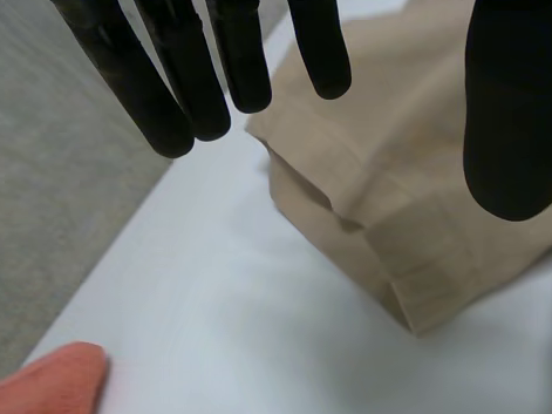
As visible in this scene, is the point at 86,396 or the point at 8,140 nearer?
the point at 86,396

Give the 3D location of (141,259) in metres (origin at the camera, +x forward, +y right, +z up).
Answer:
(0.485, -0.138, -0.054)

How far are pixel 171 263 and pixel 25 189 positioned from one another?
0.205m

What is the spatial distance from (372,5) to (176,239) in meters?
0.332

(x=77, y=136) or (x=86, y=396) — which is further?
(x=77, y=136)

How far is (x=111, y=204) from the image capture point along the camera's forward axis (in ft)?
1.865

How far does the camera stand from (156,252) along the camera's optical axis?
1.548 ft

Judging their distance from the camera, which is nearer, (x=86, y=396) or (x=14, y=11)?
(x=86, y=396)

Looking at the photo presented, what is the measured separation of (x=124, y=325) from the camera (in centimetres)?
41.8

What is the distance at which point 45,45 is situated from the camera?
1.686 feet

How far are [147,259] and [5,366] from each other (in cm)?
20.6

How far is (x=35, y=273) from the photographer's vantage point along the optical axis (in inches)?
20.81

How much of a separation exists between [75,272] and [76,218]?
6.3cm

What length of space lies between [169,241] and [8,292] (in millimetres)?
196

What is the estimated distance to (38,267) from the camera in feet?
1.735

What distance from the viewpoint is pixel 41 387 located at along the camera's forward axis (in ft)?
1.061

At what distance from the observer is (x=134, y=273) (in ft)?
1.559

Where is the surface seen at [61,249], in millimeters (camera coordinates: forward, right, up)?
(541, -244, -48)

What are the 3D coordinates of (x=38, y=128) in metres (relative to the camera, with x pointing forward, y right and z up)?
(0.517, -0.260, 0.086)

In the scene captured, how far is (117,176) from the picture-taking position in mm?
569

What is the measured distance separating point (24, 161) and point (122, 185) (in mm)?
108
